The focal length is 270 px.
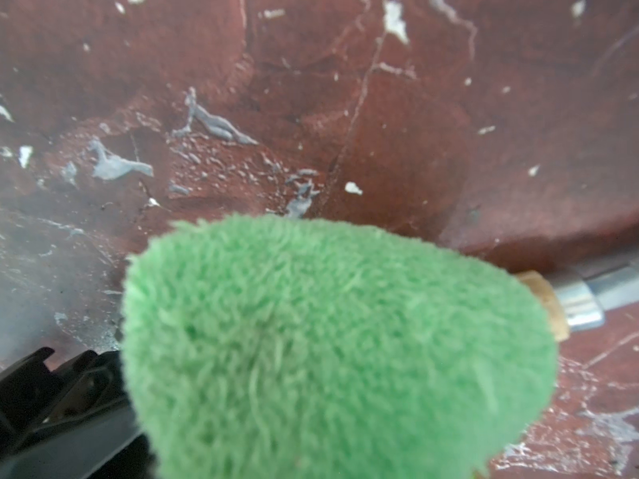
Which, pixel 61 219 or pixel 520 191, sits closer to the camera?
pixel 520 191

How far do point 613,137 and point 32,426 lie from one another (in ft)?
0.649

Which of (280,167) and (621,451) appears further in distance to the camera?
(621,451)

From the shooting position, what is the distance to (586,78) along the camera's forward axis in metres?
0.065

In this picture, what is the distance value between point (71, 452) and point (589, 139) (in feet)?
0.597

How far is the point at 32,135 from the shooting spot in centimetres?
9.2

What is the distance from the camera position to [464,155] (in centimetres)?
7.7

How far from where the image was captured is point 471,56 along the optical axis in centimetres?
6.5

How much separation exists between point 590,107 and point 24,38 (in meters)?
0.156

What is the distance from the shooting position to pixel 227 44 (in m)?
0.070

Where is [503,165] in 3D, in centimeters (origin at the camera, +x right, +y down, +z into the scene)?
(5.1, -1.9, 7.7)

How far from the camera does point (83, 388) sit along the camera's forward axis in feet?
0.384

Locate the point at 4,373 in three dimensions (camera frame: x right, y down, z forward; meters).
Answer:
(-0.139, 0.056, 0.113)

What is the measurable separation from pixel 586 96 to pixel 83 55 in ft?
0.445

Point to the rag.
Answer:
(336,352)

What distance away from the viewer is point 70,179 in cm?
10.0

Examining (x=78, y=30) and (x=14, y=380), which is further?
(x=14, y=380)

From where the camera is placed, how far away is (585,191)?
78mm
